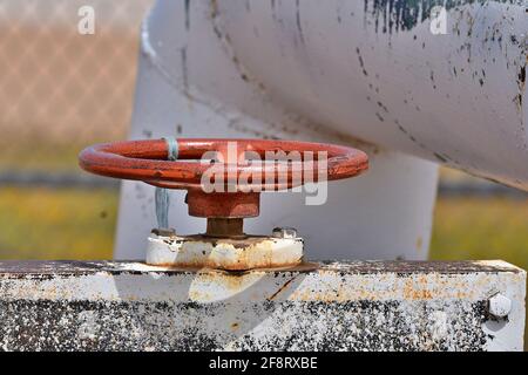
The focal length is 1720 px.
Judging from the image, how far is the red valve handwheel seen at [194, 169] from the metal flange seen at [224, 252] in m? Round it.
0.1m
